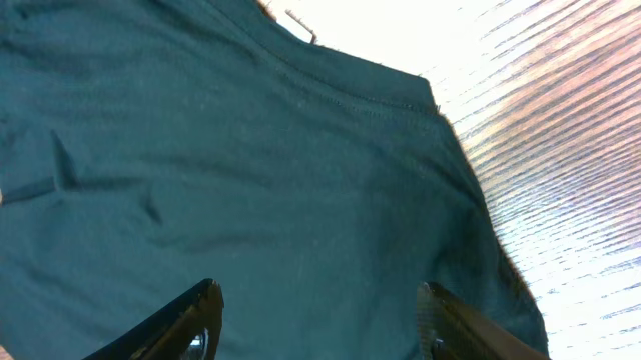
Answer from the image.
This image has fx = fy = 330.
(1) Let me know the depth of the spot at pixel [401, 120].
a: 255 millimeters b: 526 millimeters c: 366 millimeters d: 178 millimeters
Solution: d
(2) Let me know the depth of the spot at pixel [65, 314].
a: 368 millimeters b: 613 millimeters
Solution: a
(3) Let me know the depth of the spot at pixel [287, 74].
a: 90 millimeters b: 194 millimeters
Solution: b
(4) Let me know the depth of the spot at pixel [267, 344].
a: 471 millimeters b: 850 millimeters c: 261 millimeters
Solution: c
